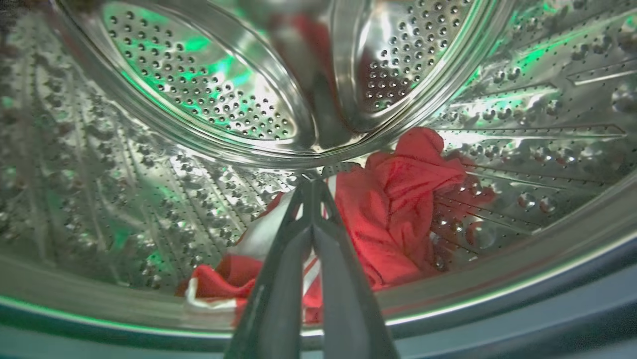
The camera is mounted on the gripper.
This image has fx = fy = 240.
What's the distance to the surface at 48,313 from the camera position?
A) 21.5 centimeters
B) 11.5 centimeters
C) 40.2 centimeters
Answer:
B
What's the distance to the surface at 91,306 from the camera position?
A) 19.9 centimeters
B) 30.4 centimeters
C) 8.5 centimeters
D) 13.0 centimeters
Answer:
D
What's the distance to the surface at 532,277 from the camera position?
A) 21.0 centimeters
B) 12.1 centimeters
Answer:
B
What's the distance to the surface at 379,126 from the camera position?
A) 57.2 centimeters
B) 39.1 centimeters
C) 83.7 centimeters
D) 26.7 centimeters
Answer:
B
What's the distance to the surface at 392,253 from the camera position?
A) 12.4 centimeters
B) 20.0 centimeters
C) 51.4 centimeters
D) 32.0 centimeters
Answer:
B
What's the distance to the surface at 174,303 from the camera position?
A) 32.1 centimeters
B) 145.4 centimeters
C) 15.1 centimeters
D) 68.4 centimeters
Answer:
C
How far off is the surface at 573,321 from whoever took this picture?
A) 10.7 centimeters
B) 23.2 centimeters
Answer:
A
Between the surface at 174,303 and the surface at 532,277, what's the distance?
A) 12.1 centimeters
B) 20.2 centimeters
Answer:
B
